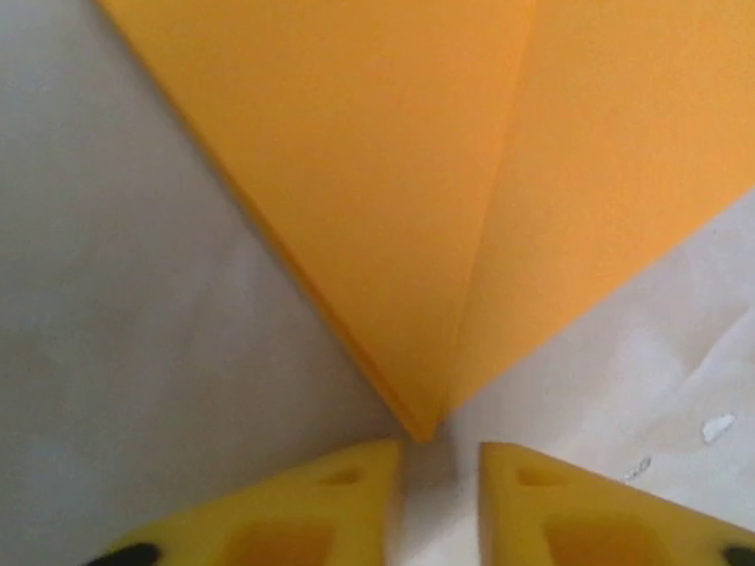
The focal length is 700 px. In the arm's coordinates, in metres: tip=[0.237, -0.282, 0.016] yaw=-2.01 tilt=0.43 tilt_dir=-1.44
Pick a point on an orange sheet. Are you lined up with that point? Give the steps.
Orange sheet: at (487, 41)
Going straight down, the gripper lands at: (432, 464)
Error right in the image ≈ 0.006 m
Error up in the image ≈ 0.057 m
Image right, in the arm's axes = (cos(yaw), sin(yaw)) = (cos(-2.01), sin(-2.01)) = (-0.425, -0.905)
Image up, in the arm's axes = (-sin(yaw), cos(yaw)) = (0.905, -0.425)
Move = error right · image right + error up · image up = 0.006 · (-0.425, -0.905) + 0.057 · (0.905, -0.425) = (0.049, -0.030) m
Target = tip + move = (0.237, -0.282) + (0.049, -0.030) = (0.286, -0.312) m
Length of the move = √(0.049² + (-0.030)²) = 0.057 m
Lined up (within 0.02 m)? 0.057 ≥ 0.02, so no
